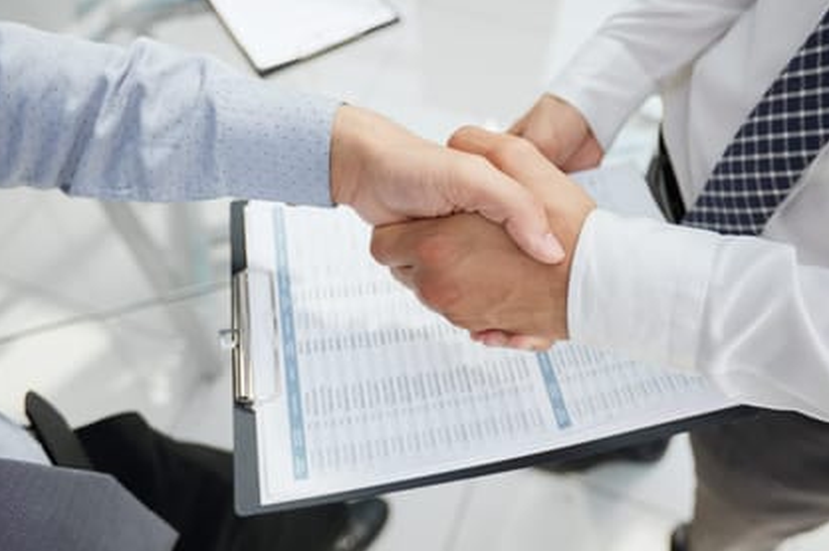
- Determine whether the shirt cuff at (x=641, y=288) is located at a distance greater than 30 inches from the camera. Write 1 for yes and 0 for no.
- 0
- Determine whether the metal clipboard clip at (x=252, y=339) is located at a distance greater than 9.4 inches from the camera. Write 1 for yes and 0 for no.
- 1
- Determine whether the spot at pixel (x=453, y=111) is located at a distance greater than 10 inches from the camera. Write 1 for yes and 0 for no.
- 1
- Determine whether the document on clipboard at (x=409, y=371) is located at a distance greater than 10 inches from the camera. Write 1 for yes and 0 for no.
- 1
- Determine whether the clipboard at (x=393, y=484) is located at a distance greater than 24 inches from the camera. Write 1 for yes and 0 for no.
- 0
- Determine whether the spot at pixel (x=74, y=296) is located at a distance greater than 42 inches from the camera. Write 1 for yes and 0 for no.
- 0
